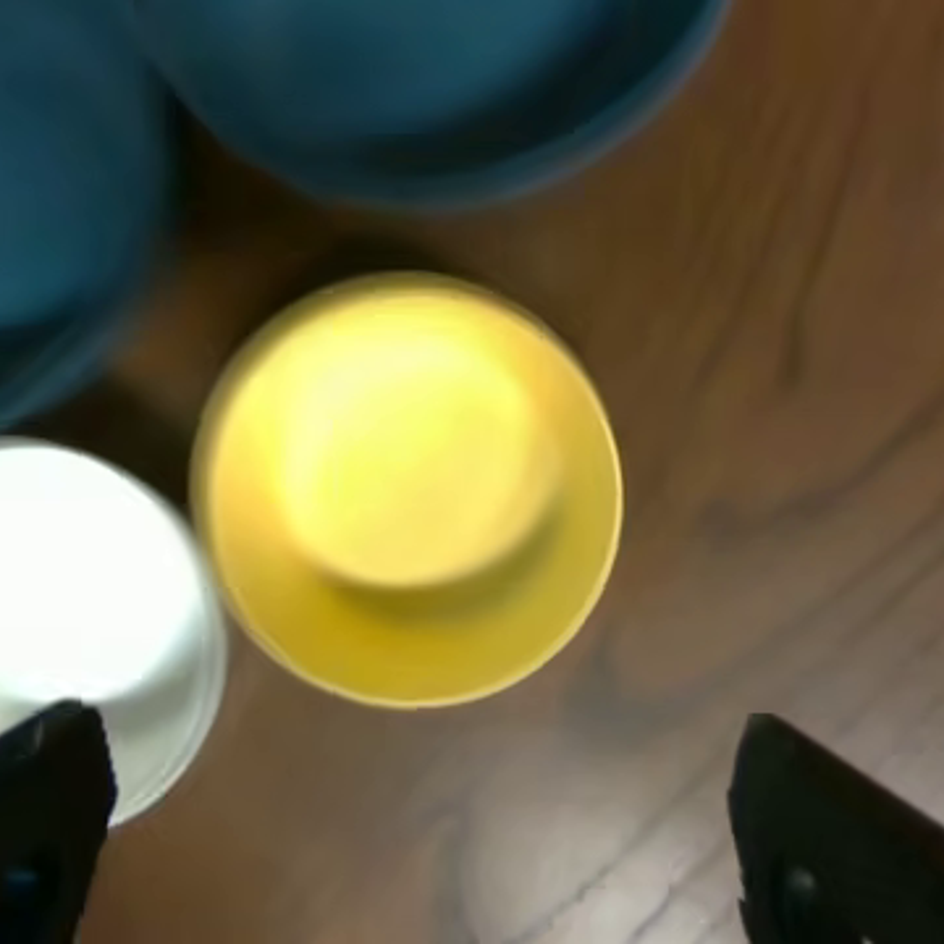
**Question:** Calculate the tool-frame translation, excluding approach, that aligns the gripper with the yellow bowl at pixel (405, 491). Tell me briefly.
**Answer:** Move the gripper 0.3 cm left and 5.5 cm down.

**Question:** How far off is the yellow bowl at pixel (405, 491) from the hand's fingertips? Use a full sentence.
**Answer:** From the end effector fingertips to the yellow bowl at pixel (405, 491) it is 19.4 cm.

